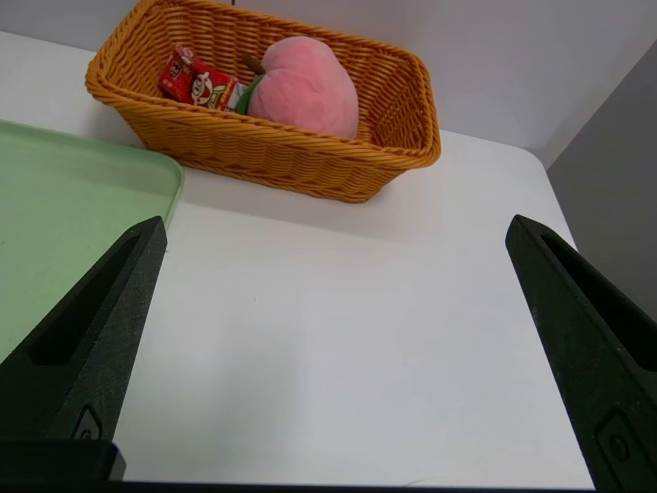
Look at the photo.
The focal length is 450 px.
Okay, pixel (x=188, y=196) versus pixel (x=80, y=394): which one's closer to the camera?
pixel (x=80, y=394)
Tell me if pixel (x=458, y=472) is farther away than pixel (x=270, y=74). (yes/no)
no
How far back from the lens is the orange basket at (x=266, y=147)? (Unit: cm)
approximately 36.4 centimeters
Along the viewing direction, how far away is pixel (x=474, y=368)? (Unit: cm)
approximately 35.2 centimeters
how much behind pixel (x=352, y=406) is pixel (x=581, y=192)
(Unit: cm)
approximately 35.5 centimeters
